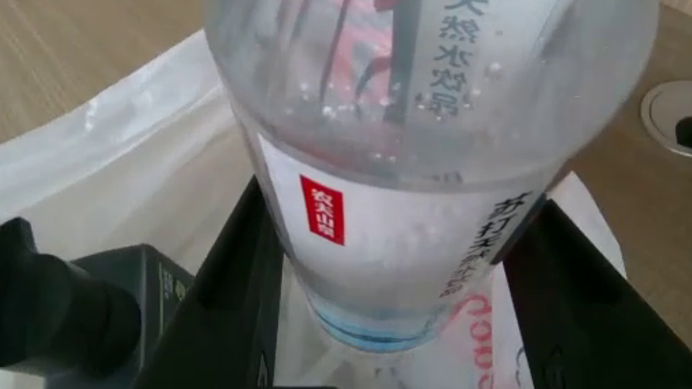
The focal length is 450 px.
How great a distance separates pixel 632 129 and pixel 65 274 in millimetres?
308

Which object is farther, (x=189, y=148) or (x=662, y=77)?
(x=662, y=77)

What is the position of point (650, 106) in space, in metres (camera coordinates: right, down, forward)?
(0.196, -0.057, 0.284)

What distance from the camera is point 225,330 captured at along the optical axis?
0.075 m

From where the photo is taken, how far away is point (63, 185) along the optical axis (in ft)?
0.712

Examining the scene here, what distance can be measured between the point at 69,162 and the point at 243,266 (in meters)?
0.177

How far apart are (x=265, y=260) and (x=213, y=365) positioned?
0.081ft

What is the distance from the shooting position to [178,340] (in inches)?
2.86

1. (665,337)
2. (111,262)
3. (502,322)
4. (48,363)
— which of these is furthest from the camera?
(502,322)

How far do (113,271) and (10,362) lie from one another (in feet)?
0.147

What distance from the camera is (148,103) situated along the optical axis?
0.743 feet

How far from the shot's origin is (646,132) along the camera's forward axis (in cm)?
27.6

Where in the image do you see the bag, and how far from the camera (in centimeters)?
[103, 184], 22.5 centimeters

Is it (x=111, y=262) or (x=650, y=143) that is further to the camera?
(x=650, y=143)

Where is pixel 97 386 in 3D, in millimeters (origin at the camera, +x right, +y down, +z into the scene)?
(-77, 59, 136)

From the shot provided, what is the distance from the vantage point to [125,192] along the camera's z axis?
23.2cm

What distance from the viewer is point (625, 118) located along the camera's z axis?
283 millimetres

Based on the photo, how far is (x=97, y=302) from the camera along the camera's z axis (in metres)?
0.127

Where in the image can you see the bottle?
(432, 129)
